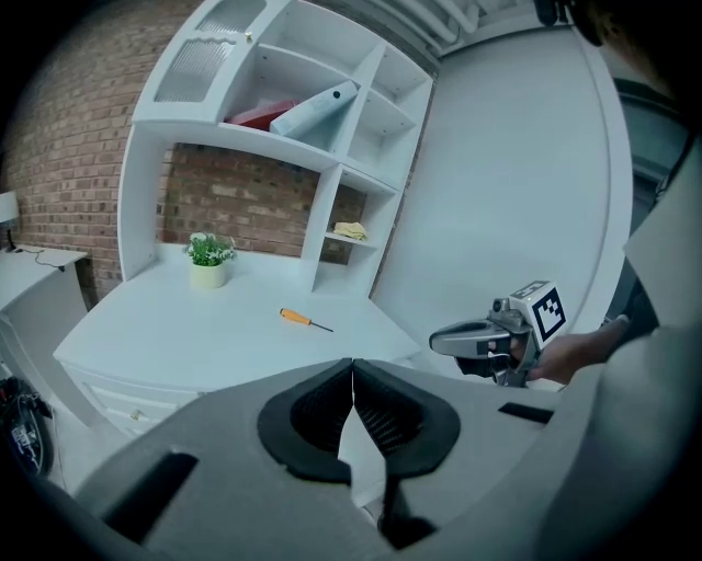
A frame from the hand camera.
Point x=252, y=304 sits 482 mm from the camera.
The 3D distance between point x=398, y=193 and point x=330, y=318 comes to 578 mm.
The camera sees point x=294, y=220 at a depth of 793 mm.
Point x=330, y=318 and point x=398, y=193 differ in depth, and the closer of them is point x=330, y=318.
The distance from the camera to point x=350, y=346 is 447 mm.
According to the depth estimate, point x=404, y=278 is 1031 mm from the camera.
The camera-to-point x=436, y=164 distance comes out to 836 mm.
